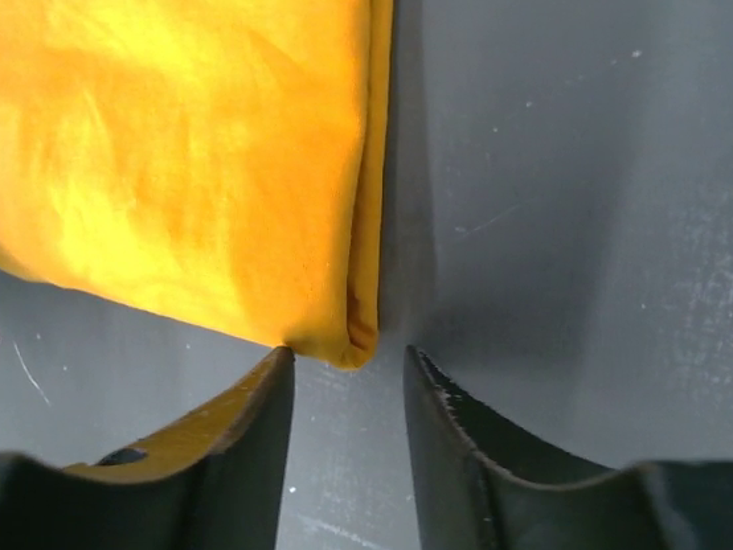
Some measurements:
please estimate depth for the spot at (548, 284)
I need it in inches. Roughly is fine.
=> 5 inches or so.
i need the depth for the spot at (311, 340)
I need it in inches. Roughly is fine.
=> Close to 6 inches.
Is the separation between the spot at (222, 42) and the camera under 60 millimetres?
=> No.
